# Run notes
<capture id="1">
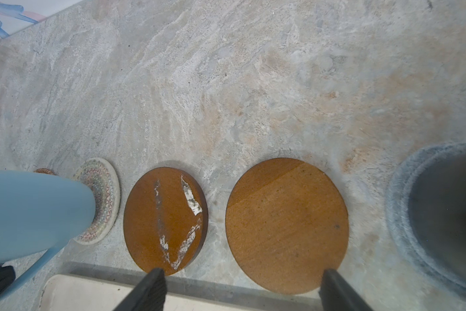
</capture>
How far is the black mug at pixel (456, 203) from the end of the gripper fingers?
From the fingertips, the distance to the black mug at pixel (456, 203) comes to 10.7 cm.
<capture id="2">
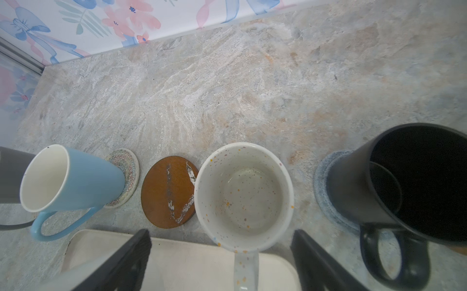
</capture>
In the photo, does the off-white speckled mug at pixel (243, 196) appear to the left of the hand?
No.
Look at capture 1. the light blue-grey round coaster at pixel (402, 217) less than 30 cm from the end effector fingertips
Yes.
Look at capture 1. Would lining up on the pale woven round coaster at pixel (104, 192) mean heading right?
No.
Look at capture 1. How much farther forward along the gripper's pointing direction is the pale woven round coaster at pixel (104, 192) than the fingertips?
The along-axis distance from the fingertips to the pale woven round coaster at pixel (104, 192) works out to 17.6 cm.
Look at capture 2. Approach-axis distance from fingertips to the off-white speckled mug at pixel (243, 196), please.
The fingertips would draw level with the off-white speckled mug at pixel (243, 196) after a forward move of 11.2 cm.
